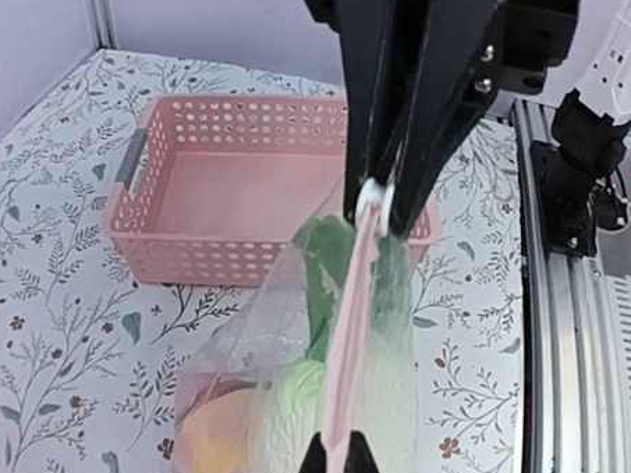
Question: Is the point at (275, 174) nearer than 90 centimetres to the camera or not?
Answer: yes

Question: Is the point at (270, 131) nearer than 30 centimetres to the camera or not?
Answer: no

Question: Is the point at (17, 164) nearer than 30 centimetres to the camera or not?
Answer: no

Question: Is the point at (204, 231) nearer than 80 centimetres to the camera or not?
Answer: yes

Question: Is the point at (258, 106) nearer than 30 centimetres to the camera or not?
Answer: no

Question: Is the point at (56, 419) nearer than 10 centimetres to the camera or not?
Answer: no

